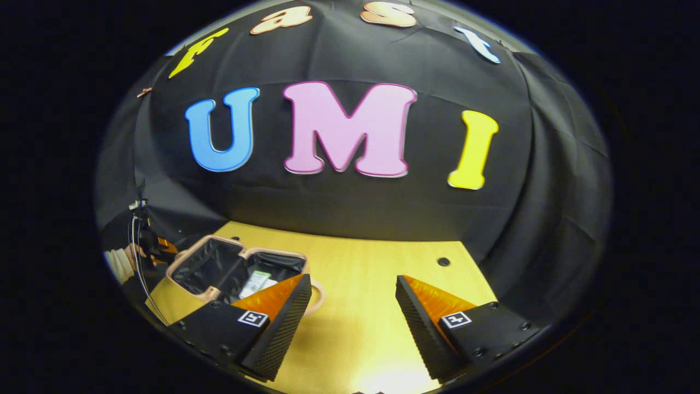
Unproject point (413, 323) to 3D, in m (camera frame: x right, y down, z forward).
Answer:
(0.042, 0.091, 0.084)

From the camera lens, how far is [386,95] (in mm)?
384

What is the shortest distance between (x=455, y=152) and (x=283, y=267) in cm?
69.0

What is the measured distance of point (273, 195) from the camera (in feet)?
1.870

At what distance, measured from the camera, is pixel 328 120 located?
0.422 m

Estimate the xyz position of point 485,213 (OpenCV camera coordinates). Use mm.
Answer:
(562, 52, 567)

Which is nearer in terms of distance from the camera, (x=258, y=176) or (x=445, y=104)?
(x=445, y=104)

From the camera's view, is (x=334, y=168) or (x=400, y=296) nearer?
(x=400, y=296)

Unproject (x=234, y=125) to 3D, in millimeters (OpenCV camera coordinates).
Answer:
(-370, -278, 414)

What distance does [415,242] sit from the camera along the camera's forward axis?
2.259 feet

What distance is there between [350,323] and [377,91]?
69.2cm

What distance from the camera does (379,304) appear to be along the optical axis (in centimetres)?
40.6

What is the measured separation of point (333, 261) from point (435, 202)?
423 millimetres

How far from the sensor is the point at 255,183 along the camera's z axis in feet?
1.762

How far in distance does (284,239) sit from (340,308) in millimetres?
409

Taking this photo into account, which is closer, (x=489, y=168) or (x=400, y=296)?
(x=400, y=296)

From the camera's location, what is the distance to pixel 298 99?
0.391 meters

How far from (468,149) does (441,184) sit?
0.552 feet

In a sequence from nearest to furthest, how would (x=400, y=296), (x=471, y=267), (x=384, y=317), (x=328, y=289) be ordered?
(x=400, y=296) < (x=384, y=317) < (x=328, y=289) < (x=471, y=267)

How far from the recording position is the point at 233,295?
0.355m

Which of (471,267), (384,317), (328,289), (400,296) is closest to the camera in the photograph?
(400,296)

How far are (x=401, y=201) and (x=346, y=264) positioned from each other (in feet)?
1.007

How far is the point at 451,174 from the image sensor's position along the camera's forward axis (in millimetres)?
497
